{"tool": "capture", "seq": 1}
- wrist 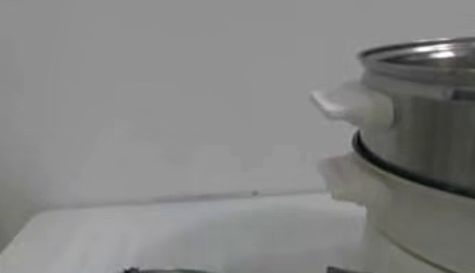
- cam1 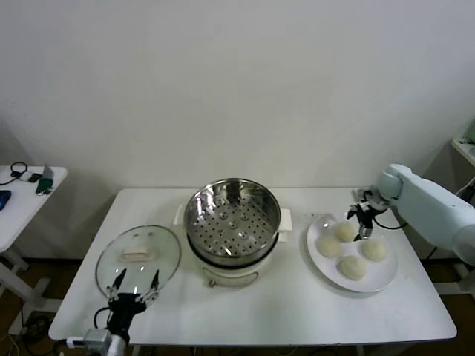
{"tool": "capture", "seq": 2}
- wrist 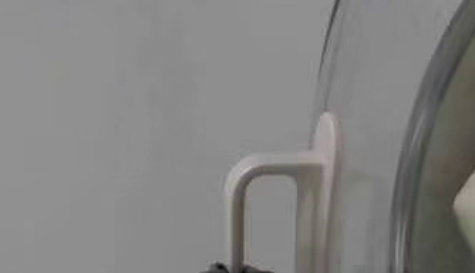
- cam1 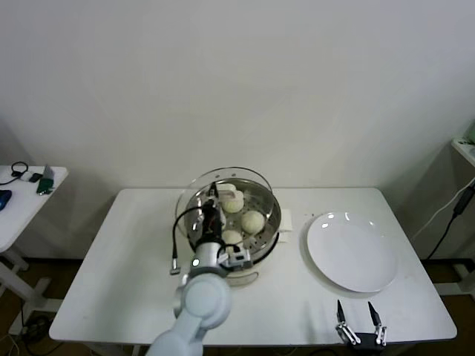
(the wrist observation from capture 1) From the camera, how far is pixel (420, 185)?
30.2 cm.

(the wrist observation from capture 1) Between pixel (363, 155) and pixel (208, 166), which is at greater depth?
Pixel (208, 166).

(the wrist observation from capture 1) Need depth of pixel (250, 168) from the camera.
70.5 cm.

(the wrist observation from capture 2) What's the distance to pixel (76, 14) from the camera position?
54.0 cm.

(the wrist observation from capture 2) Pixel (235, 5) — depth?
53.5 cm.

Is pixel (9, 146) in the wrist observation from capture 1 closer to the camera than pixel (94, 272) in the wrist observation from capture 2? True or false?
False.

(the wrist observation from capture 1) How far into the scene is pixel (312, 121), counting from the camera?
69.2 cm.

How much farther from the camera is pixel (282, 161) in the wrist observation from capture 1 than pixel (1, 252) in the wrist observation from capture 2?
15.5 cm.

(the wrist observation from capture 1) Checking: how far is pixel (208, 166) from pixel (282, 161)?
11.0 cm.

